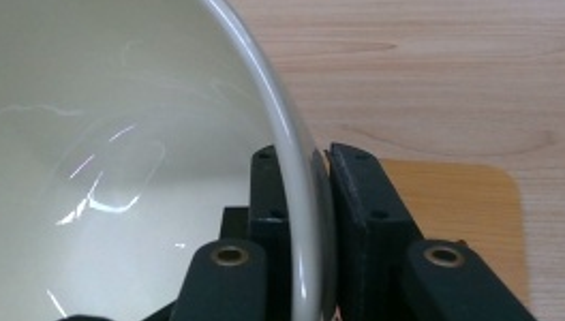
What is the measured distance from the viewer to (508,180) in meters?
0.21

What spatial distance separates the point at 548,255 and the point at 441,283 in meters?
0.16

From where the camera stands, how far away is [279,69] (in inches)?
10.59

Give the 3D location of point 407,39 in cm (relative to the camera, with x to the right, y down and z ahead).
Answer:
(7.1, -6.9, 26.6)

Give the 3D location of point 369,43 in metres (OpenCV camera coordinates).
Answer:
(0.050, -0.067, 0.268)

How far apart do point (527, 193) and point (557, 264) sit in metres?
0.03

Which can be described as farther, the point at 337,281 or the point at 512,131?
the point at 512,131

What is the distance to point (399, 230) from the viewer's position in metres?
0.07

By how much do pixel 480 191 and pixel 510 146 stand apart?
0.100 feet

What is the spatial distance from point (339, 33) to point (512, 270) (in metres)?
0.16

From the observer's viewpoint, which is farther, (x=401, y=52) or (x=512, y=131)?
(x=401, y=52)

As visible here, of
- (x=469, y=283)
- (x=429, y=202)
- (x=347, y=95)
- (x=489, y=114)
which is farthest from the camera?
(x=347, y=95)

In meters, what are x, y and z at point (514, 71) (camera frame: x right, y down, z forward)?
(0.120, -0.046, 0.242)

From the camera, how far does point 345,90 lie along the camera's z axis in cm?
25.3

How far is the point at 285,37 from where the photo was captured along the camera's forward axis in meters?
0.28

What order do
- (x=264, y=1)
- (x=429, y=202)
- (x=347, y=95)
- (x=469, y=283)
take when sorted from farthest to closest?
(x=264, y=1) > (x=347, y=95) > (x=429, y=202) > (x=469, y=283)

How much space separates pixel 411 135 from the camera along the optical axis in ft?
0.76

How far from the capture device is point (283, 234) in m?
0.08

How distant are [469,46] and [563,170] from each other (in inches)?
3.33

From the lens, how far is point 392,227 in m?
0.07

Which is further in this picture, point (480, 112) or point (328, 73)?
point (328, 73)

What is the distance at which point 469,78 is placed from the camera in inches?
9.62

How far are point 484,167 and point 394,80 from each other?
6.8 cm
